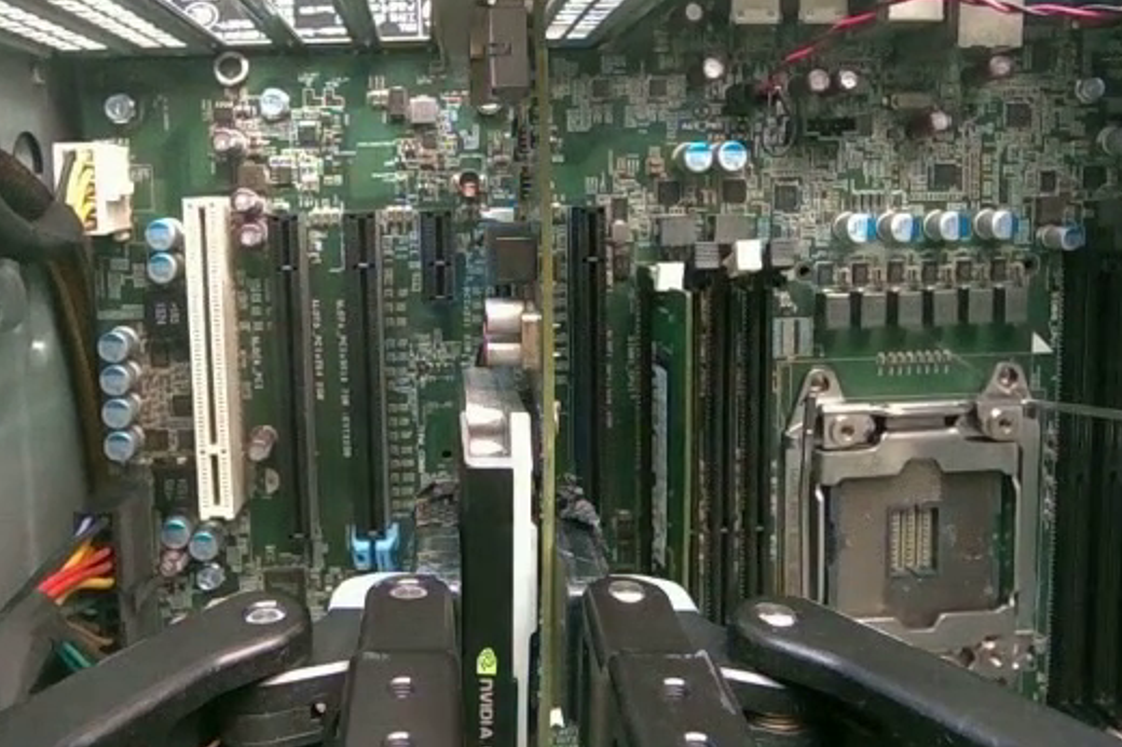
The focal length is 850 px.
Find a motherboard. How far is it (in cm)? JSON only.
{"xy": [810, 253], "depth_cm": 24.0}
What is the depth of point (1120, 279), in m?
0.238
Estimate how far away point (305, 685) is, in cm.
9.0
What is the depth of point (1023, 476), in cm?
24.6
